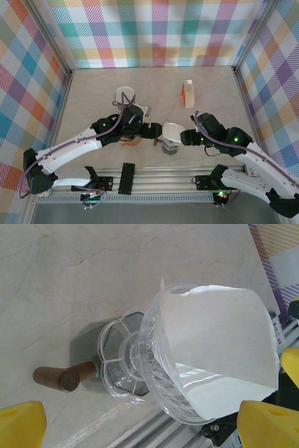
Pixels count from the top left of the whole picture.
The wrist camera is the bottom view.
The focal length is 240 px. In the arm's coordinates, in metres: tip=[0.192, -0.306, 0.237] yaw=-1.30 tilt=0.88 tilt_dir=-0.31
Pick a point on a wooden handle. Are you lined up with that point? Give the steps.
Wooden handle: at (61, 378)
Spot straight below the gripper: (34, 393)
Error right in the image ≈ 0.003 m
Error up in the image ≈ 0.015 m
Image right, in the arm's axes = (cos(yaw), sin(yaw)) = (cos(-1.30), sin(-1.30)) = (0.267, -0.964)
Image up, in the arm's axes = (-sin(yaw), cos(yaw)) = (0.964, 0.267)
Move = error right × image right + error up × image up = 0.003 × (0.267, -0.964) + 0.015 × (0.964, 0.267) = (0.015, 0.001) m
Goal = tip + move = (0.192, -0.306) + (0.015, 0.001) = (0.207, -0.305) m
Length of the move = √(0.015² + 0.001²) = 0.015 m
Lined up (within 0.02 m)? 0.015 < 0.02, so yes
